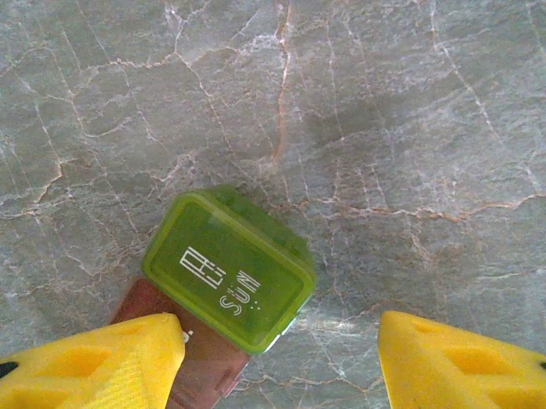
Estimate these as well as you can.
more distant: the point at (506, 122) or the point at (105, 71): the point at (105, 71)
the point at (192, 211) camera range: 8.1 cm
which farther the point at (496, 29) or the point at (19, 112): the point at (19, 112)
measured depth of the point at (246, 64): 9.5 cm
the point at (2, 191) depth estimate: 12.3 cm
